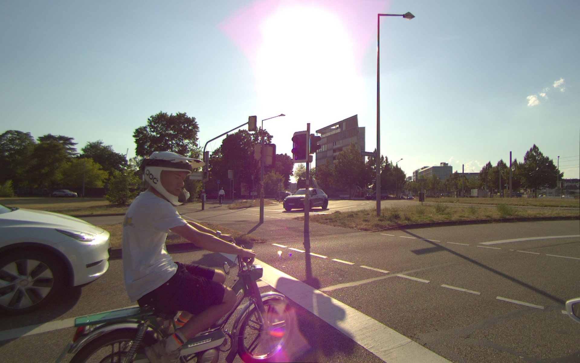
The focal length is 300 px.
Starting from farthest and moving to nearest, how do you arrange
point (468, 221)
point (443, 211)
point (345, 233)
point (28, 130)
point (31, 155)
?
point (28, 130), point (31, 155), point (443, 211), point (468, 221), point (345, 233)

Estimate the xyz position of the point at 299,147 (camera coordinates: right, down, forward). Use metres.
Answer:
(0.24, -1.11, 9.57)

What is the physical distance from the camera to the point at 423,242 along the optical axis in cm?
790

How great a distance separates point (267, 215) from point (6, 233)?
11963 millimetres

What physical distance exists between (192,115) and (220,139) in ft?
31.9

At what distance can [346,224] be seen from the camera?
11.2 m

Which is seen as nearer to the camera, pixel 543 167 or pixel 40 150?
pixel 40 150

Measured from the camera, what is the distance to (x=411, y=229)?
1011cm

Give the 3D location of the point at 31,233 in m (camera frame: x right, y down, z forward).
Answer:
(-2.95, 0.54, 3.37)

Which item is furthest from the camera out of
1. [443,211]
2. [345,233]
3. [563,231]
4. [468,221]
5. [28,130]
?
[28,130]

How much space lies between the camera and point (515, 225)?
37.3 ft

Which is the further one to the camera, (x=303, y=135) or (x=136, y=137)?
(x=136, y=137)

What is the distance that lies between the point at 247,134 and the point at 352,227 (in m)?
59.7

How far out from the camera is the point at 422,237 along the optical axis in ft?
27.6

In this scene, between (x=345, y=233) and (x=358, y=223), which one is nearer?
(x=345, y=233)

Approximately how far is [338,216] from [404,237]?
4.78 meters

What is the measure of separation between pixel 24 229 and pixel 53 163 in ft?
269

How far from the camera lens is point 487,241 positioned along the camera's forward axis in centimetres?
796

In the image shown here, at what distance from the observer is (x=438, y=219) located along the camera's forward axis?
1212cm

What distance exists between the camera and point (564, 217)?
14.5 m

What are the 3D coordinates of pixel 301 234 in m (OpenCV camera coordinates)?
(0.28, 1.44, 8.80)

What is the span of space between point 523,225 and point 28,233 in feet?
47.4

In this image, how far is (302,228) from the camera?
9.95m
